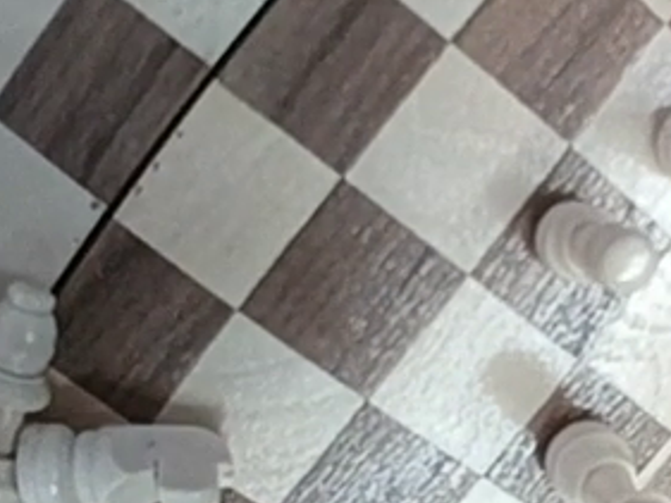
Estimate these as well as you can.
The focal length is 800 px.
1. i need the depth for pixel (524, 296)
About 14.9 centimeters.
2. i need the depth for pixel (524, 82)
About 14.0 centimeters.
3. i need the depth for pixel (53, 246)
About 14.0 centimeters.
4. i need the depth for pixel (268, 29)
About 13.5 centimeters.
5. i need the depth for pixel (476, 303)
About 14.8 centimeters.
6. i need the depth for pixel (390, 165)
About 14.1 centimeters.
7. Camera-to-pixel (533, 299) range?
About 14.9 centimeters.
